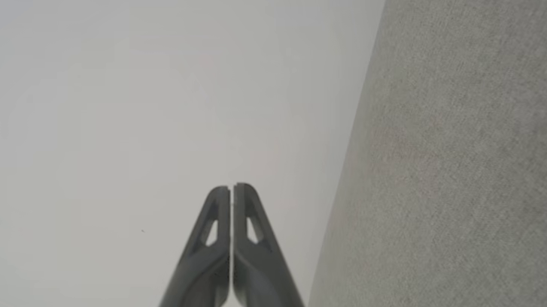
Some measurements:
What is the Euclidean distance between point (529,85) and point (366,0)? Report lengths in inches. Format: JSON -> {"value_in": 16.1}
Which of these two is further from the camera: point (486,65), point (255,156)? Format: JSON -> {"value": "point (255,156)"}
Farther one, point (481,139) or point (262,40)? Format: JSON -> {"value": "point (262,40)"}
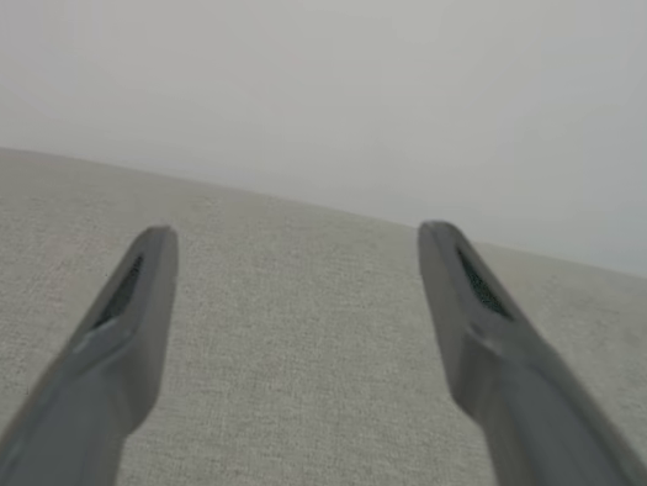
What is the Euclidean distance between point (441,429) and point (597,226)? Report lengths in inches. Format: JSON -> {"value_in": 20.2}
Which of these two is further from the camera: point (3,339), point (539,418)? Format: JSON -> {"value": "point (3,339)"}
Farther one, point (338,0) or point (128,195)? Format: JSON -> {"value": "point (338,0)"}
